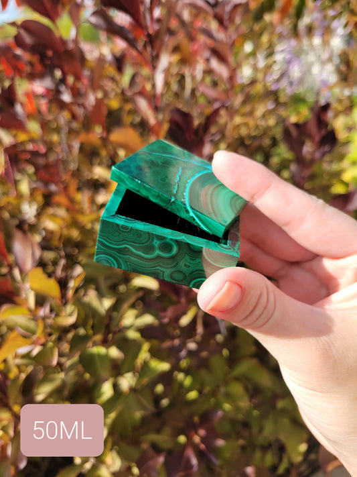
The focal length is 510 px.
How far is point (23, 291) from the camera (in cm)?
20.5
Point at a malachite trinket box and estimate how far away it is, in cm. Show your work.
Location: (169, 217)
Edge pixels: (110, 178), (238, 255)
Apparent size = sqrt((238 - 110)^2 + (255 - 178)^2) = 149 px
Actual size ≈ 5.6 cm
Distance from the camera = focal length * actual size / apparent size = 510 * 5.6 / 149 = 19.2 cm
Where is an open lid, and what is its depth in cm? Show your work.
Location: (180, 185)
Edge pixels: (126, 158), (236, 216)
Apparent size = sqrt((236 - 126)^2 + (216 - 158)^2) = 124 px
Actual size ≈ 4.7 cm
Distance from the camera = focal length * actual size / apparent size = 510 * 4.7 / 124 = 19.3 cm
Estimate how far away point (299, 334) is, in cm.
18.2
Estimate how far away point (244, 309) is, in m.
0.172
